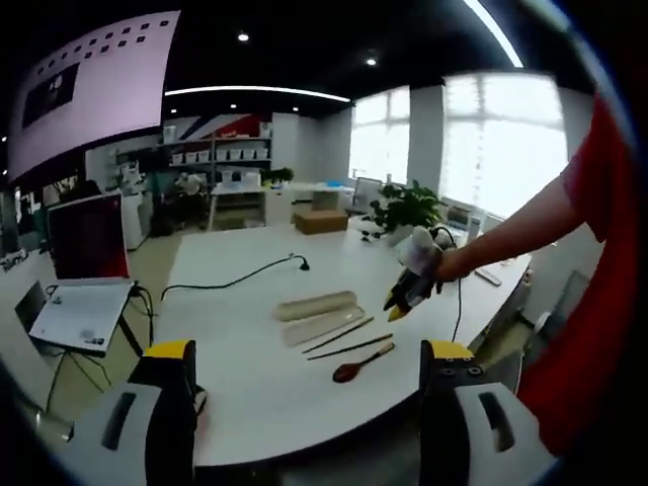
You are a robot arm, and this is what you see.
<question>How far away from the viewer does point [372, 206] sit?
[a] 1.0 feet
[b] 0.5 feet
[c] 3.9 feet
[d] 1.9 feet</question>
<answer>[c]</answer>
<question>How far away from the viewer does point [269, 117] sit?
[a] 12.3 feet
[b] 18.2 feet</question>
<answer>[b]</answer>
<question>How far away from the viewer does point [409, 357] sit?
[a] 2.5 feet
[b] 1.4 feet</question>
<answer>[b]</answer>
<question>How far away from the viewer does point [452, 137] sit?
[a] 7.5 feet
[b] 3.5 feet</question>
<answer>[a]</answer>
<question>How far away from the viewer does point [334, 109] sit?
[a] 25.6 feet
[b] 17.0 feet</question>
<answer>[b]</answer>
<question>How far away from the viewer does point [451, 131] sit?
[a] 7.5 feet
[b] 32.2 feet
[c] 15.5 feet</question>
<answer>[a]</answer>
<question>Tell me the distance from the viewpoint to point [302, 116].
[a] 30.4 feet
[b] 19.1 feet
[c] 11.9 feet
[d] 48.5 feet</question>
<answer>[b]</answer>
